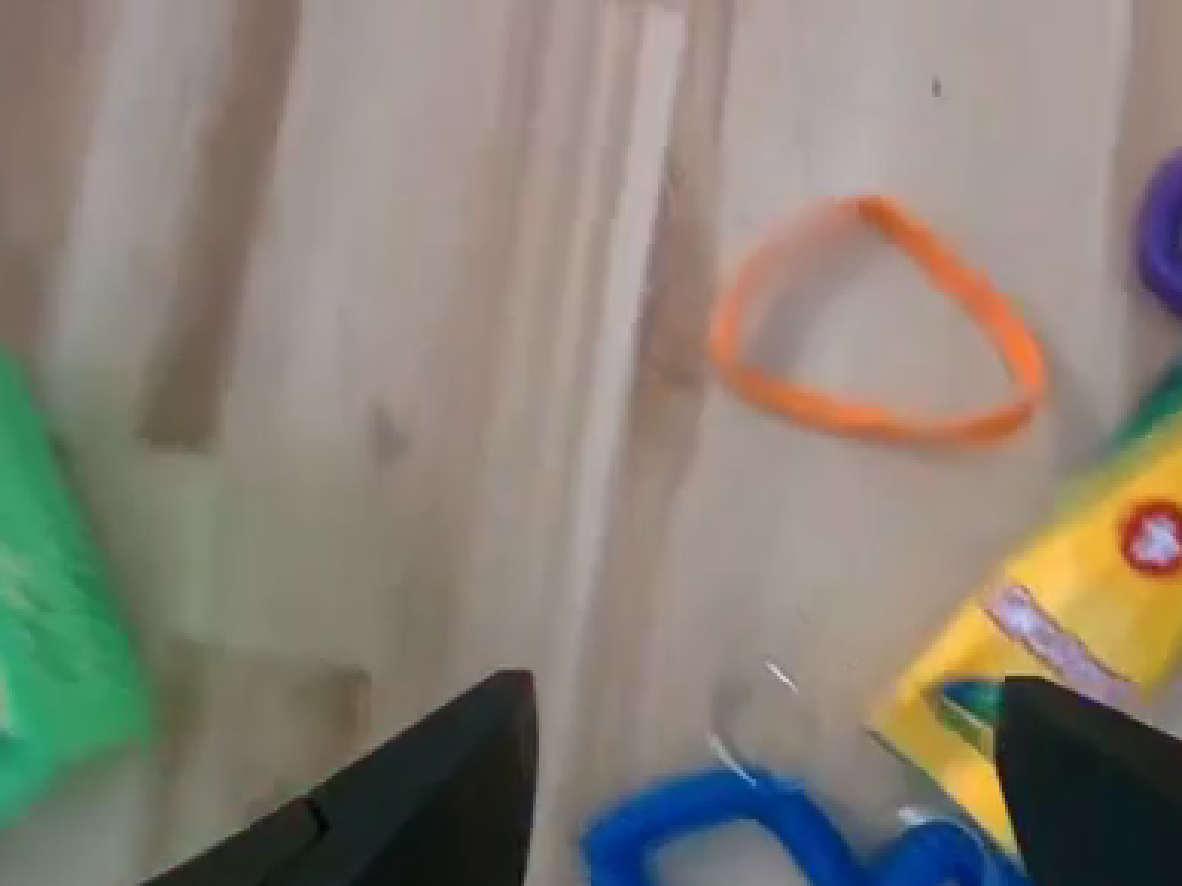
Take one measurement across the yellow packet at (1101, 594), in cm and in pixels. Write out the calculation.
True size ≈ 3.6 cm
Endpoints: (1037, 538), (1179, 663)
Size in the image = √((1179 - 1037)² + (663 - 538)²) = 189 px
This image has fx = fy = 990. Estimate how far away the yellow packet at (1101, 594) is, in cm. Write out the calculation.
Distance from the camera = focal length · true size / size in the image = 990 · 3.6 / 189 = 18.9 cm
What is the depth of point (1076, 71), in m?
0.216
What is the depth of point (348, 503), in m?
0.214
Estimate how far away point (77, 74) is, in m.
0.227
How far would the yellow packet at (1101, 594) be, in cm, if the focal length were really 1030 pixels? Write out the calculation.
Distance from the camera = focal length · true size / size in the image = 1030 · 3.6 / 189 = 19.6 cm
